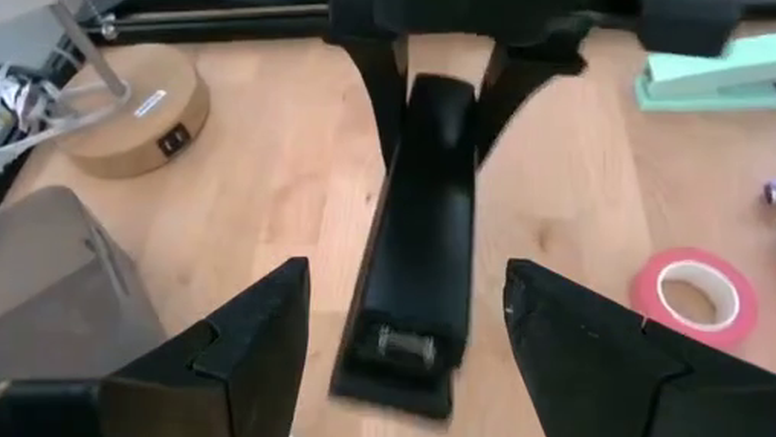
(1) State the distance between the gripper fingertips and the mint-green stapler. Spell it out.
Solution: thirty-nine centimetres
